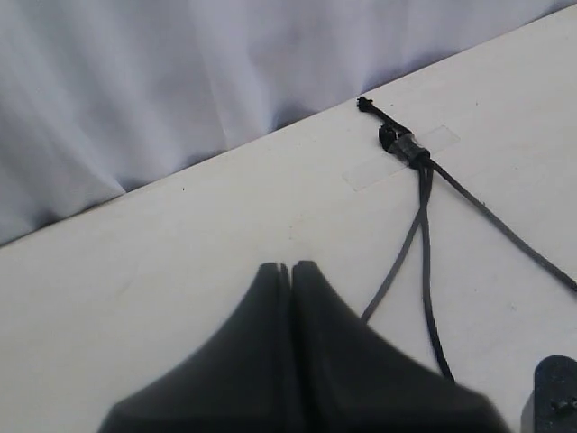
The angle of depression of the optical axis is 54°.
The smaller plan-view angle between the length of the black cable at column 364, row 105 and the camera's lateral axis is 59°.
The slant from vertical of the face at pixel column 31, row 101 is 2°.
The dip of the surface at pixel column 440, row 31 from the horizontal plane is 88°.
